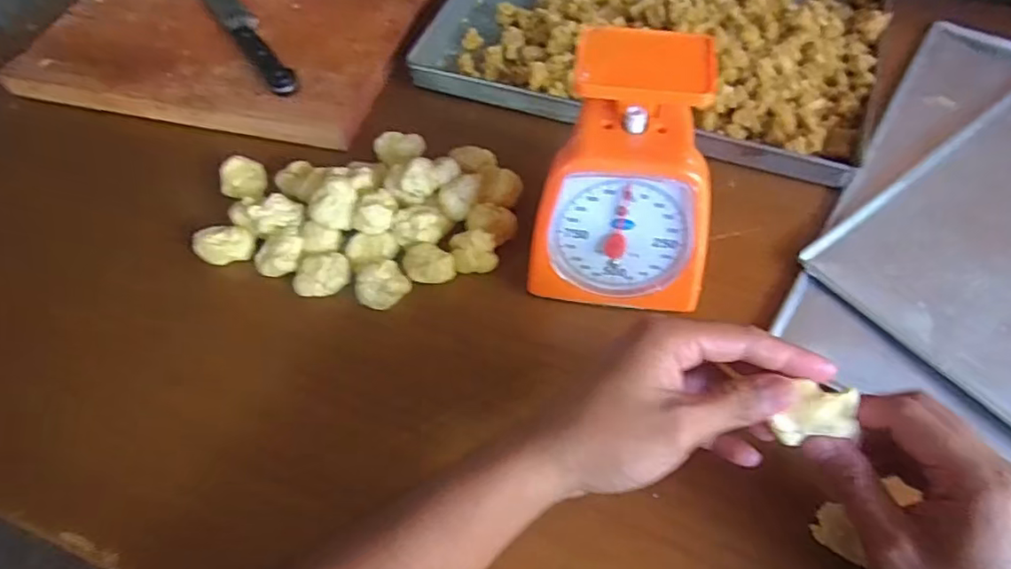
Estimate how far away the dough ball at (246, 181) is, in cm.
47.9
